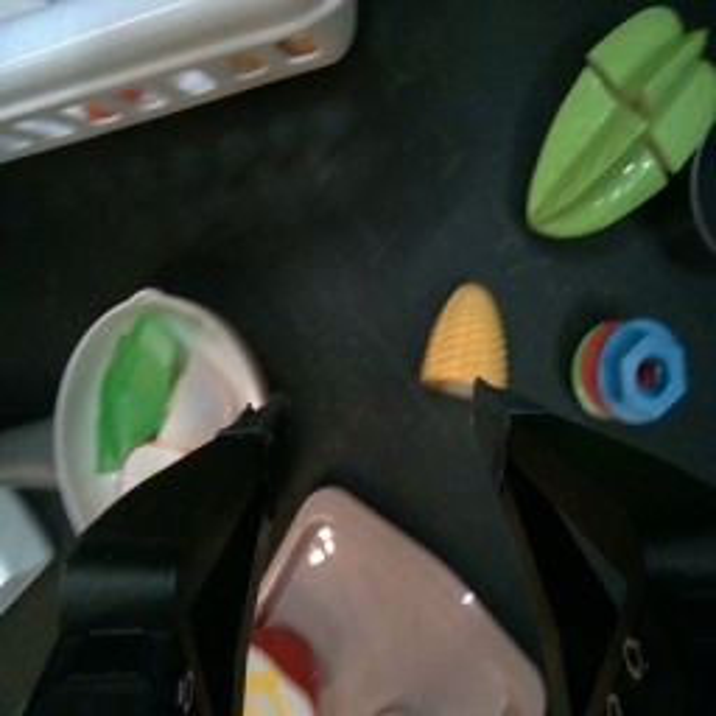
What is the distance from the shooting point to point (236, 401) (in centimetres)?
20.2

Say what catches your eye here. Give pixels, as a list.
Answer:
- white bowl (199,345)
- green pod (630,127)
- pink tray (390,602)

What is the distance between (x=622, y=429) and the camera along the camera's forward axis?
0.630 ft

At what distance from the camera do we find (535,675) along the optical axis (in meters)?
0.203

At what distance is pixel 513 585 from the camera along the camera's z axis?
0.205 m

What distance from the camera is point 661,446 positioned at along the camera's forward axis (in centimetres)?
19.1
